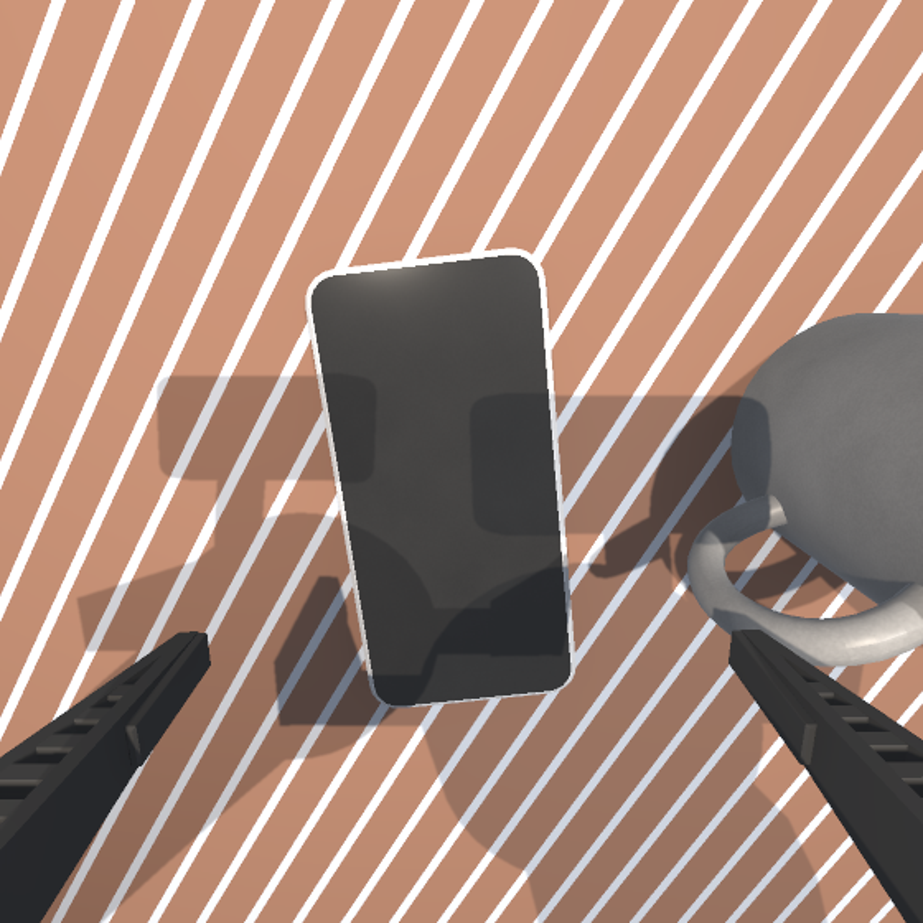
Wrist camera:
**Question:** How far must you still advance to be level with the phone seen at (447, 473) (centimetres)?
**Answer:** 8.4 cm

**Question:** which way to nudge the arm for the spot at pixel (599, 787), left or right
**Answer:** right

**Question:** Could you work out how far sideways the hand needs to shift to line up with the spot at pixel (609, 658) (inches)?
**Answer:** right 2.1 in

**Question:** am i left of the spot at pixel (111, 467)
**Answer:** no

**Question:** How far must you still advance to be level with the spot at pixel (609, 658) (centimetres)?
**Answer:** 9.2 cm

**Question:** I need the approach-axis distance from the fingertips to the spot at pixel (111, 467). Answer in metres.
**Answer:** 0.091 m

